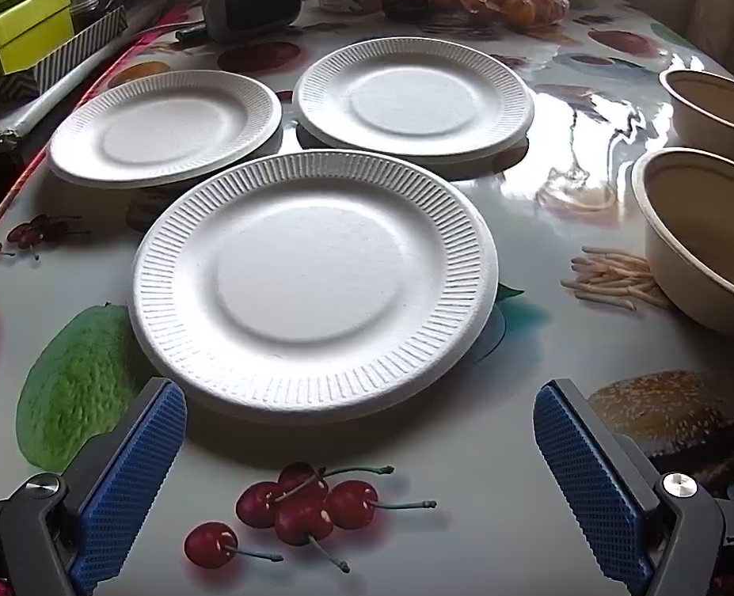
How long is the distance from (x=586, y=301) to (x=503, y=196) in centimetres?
8.4

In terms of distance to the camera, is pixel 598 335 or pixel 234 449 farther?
pixel 598 335

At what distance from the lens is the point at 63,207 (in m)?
0.27

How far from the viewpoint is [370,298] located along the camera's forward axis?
0.733ft

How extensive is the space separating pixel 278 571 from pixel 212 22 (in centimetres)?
48.5

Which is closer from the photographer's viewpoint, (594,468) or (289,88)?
(594,468)

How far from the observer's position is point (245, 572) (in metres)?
0.14

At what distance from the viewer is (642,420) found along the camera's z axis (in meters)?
0.18

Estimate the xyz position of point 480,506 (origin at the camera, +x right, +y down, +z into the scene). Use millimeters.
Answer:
(40, 75, 159)

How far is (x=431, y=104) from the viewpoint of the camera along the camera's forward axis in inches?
13.34

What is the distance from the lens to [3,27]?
0.36 meters

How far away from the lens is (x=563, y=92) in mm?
374

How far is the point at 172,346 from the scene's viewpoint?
0.632 feet

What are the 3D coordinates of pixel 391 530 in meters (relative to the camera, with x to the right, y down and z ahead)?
(0.009, 0.080, 0.154)

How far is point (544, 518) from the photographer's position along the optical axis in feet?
0.51

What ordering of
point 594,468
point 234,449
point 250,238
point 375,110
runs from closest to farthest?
point 594,468 → point 234,449 → point 250,238 → point 375,110

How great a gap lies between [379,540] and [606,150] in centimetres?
29.8

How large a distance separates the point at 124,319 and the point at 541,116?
1.051 ft

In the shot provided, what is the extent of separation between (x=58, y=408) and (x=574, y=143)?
0.35 m

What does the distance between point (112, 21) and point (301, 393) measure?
618 millimetres

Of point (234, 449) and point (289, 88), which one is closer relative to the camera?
point (234, 449)

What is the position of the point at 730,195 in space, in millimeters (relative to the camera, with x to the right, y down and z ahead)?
(221, -56, 230)

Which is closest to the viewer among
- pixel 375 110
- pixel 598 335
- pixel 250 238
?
pixel 598 335
